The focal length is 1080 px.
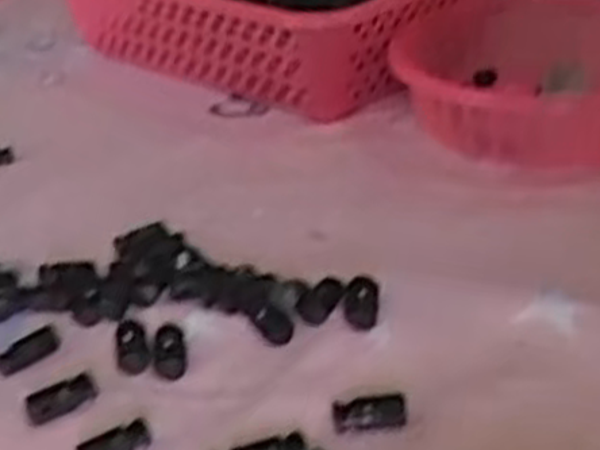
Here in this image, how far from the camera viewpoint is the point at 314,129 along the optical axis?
0.612 metres

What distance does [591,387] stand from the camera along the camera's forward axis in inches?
15.96

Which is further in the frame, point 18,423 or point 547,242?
point 547,242

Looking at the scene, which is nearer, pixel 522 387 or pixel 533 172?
pixel 522 387

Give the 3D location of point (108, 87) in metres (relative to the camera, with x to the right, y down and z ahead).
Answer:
(-0.129, -0.093, 0.723)

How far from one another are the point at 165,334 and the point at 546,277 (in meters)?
0.166

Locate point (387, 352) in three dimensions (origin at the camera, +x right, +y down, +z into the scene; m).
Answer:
(0.034, 0.049, 0.426)

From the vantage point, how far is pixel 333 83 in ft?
1.999

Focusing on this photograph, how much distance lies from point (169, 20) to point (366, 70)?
0.448 feet

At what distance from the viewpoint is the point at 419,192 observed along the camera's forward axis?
553 mm

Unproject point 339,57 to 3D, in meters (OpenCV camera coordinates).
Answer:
(0.022, -0.093, 0.597)

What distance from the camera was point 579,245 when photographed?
50.2cm

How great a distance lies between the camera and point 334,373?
0.414 m

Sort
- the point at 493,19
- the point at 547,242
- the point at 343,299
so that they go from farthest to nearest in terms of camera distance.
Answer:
the point at 493,19
the point at 547,242
the point at 343,299

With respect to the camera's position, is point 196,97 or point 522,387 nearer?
point 522,387

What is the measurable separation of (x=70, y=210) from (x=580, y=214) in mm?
264

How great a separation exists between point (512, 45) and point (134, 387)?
13.12 inches

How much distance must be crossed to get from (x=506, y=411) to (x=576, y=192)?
18.6cm

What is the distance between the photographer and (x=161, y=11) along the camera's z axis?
26.35 inches

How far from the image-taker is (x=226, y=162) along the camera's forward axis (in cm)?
59.1

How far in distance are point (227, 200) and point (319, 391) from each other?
0.162 meters

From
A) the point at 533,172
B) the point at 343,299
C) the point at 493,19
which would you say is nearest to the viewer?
the point at 343,299

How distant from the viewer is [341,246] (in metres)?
0.506
